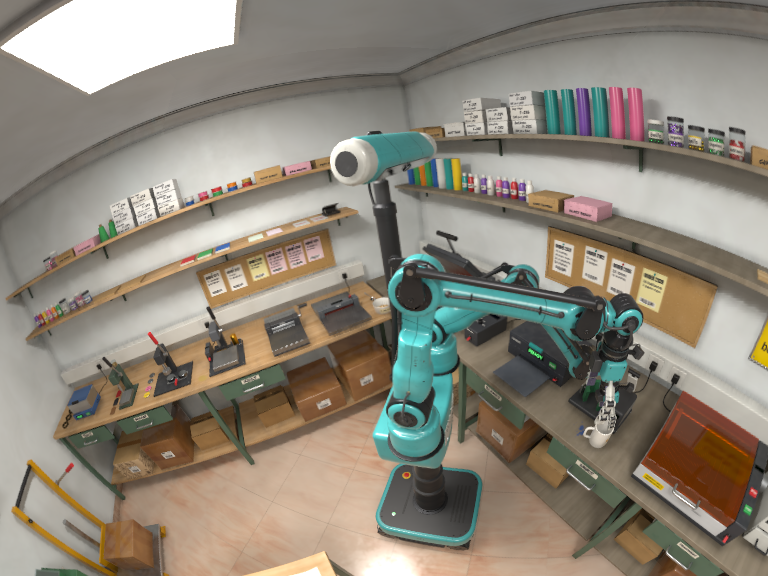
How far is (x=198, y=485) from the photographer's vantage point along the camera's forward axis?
1.76 meters

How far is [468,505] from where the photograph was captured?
1.33 metres

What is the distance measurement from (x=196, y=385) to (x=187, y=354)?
44.2cm

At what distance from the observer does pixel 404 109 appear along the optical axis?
2159 mm

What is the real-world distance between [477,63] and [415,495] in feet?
7.88

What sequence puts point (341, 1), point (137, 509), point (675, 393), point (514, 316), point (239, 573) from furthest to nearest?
1. point (137, 509)
2. point (239, 573)
3. point (675, 393)
4. point (341, 1)
5. point (514, 316)

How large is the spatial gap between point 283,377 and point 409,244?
1.51 m

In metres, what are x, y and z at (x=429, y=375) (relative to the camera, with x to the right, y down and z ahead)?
(0.103, 0.198, 0.671)

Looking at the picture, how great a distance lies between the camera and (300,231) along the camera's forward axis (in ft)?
7.08

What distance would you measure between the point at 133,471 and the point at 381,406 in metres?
2.20

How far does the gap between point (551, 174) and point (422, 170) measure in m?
0.99

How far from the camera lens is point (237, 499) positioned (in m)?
1.68

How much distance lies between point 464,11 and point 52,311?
3.01m

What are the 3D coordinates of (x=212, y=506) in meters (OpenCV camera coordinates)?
(-1.260, 1.605, 1.603)

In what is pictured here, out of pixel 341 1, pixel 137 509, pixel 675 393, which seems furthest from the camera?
pixel 137 509

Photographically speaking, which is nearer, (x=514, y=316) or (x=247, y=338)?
(x=514, y=316)

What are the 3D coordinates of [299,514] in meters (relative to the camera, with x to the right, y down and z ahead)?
(-0.557, 1.494, 1.587)

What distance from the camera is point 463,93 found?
160.3 centimetres

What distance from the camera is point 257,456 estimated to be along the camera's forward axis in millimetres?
2042

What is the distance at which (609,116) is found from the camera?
90.2 centimetres

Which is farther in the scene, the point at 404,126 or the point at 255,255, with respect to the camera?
the point at 404,126

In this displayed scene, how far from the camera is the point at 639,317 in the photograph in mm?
429

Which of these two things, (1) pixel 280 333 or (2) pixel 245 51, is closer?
(2) pixel 245 51
